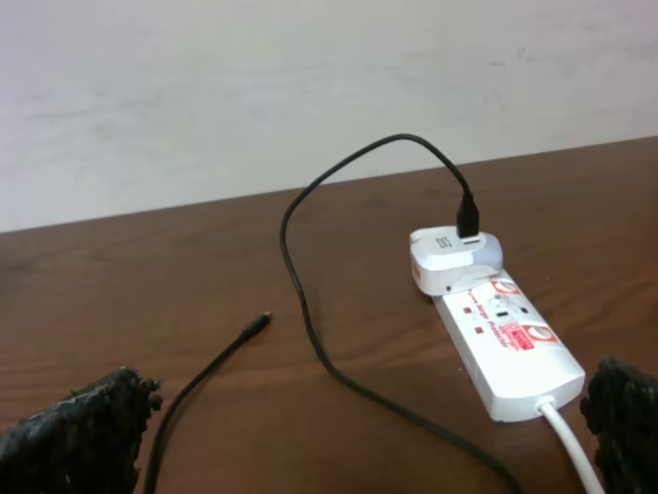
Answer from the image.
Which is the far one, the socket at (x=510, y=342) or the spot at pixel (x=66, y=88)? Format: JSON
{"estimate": "spot at pixel (x=66, y=88)"}

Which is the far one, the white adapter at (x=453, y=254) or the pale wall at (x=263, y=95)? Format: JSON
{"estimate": "pale wall"}

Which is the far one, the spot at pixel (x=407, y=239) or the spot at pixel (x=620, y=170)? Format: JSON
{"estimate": "spot at pixel (x=620, y=170)"}

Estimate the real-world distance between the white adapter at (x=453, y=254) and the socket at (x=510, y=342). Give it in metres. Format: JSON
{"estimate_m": 0.080}

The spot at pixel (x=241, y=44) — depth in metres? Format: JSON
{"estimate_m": 0.525}

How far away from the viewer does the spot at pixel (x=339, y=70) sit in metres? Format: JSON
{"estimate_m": 0.549}

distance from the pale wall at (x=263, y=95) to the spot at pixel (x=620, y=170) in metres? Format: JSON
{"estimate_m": 0.466}

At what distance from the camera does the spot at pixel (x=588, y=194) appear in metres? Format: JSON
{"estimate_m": 0.509}

